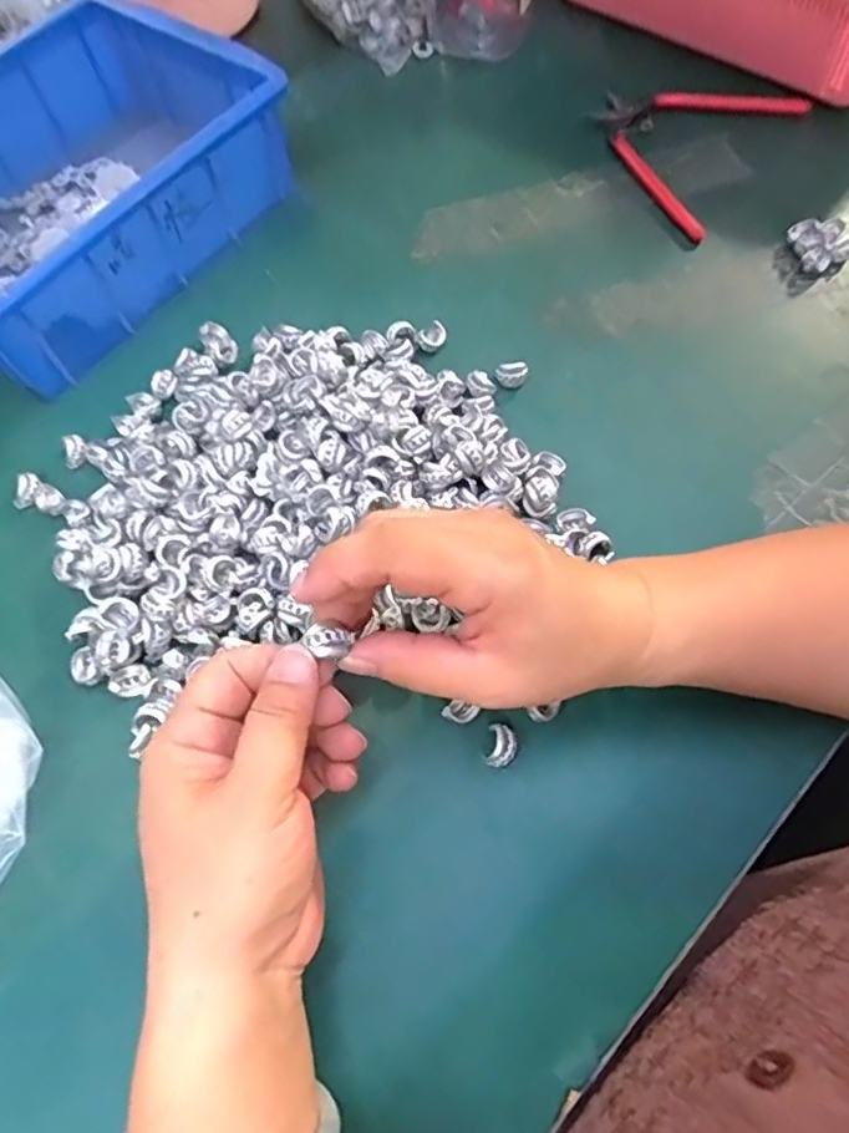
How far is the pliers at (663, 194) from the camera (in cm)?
47.1
